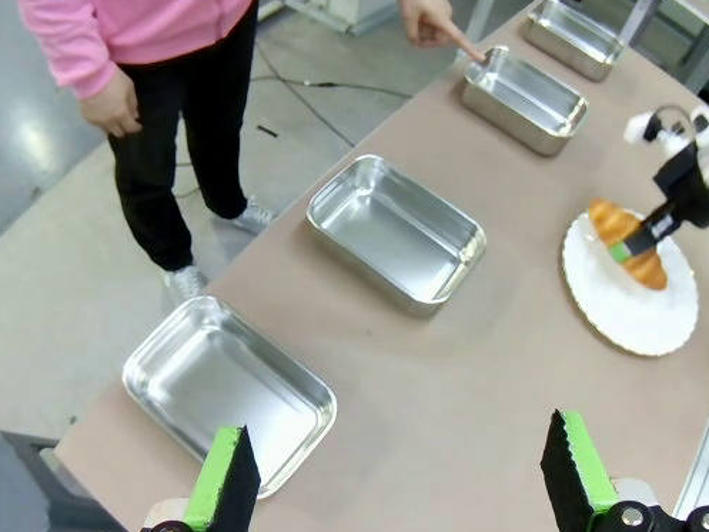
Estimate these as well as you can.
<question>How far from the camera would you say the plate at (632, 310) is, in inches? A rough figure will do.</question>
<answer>24</answer>
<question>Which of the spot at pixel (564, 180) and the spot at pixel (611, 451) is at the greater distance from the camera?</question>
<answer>spot at pixel (564, 180)</answer>
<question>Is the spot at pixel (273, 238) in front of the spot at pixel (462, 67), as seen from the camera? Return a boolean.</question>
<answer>true</answer>
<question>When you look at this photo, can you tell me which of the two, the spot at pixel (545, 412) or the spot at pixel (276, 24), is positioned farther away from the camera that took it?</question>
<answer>spot at pixel (276, 24)</answer>
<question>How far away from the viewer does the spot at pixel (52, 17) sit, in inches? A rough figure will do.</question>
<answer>21</answer>
